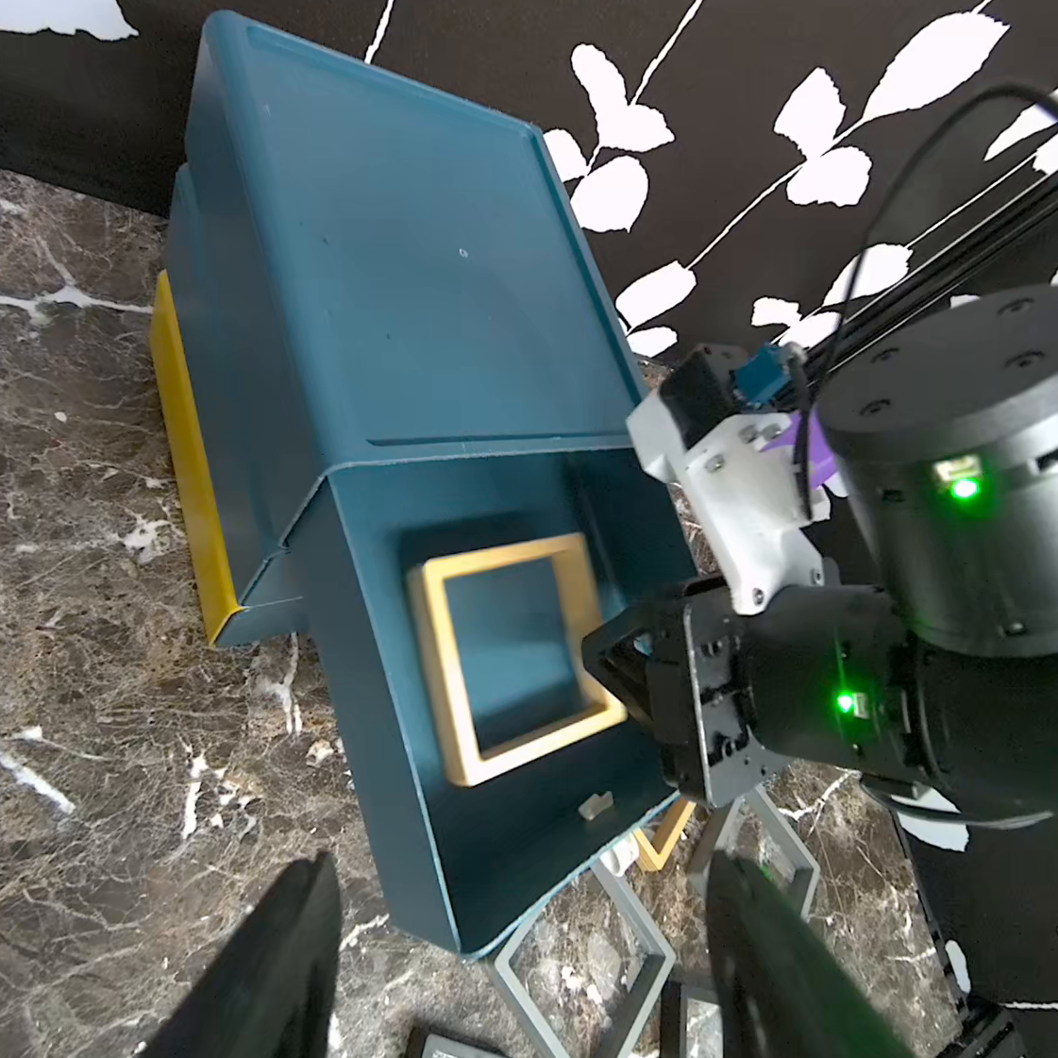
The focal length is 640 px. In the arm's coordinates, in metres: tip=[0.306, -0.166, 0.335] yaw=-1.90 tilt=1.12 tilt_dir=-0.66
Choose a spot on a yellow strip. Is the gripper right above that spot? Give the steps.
Yellow strip: pixel (165, 328)
Going straight down, the gripper lands at: (179, 927)
Error right in the picture ≈ -0.093 m
Error up in the picture ≈ 0.281 m
Picture right, in the arm's axes = (cos(yaw), sin(yaw)) = (cos(-1.90), sin(-1.90)) = (-0.323, -0.946)
Picture up, in the arm's axes = (-sin(yaw), cos(yaw)) = (0.946, -0.323)
Move = error right · picture right + error up · picture up = -0.093 · (-0.323, -0.946) + 0.281 · (0.946, -0.323) = (0.296, -0.003) m
Goal = tip + move = (0.306, -0.166) + (0.296, -0.003) = (0.602, -0.169) m
Length of the move = √(0.296² + (-0.003)²) = 0.296 m
Lined up (within 0.02 m)? 0.296 ≥ 0.02, so no
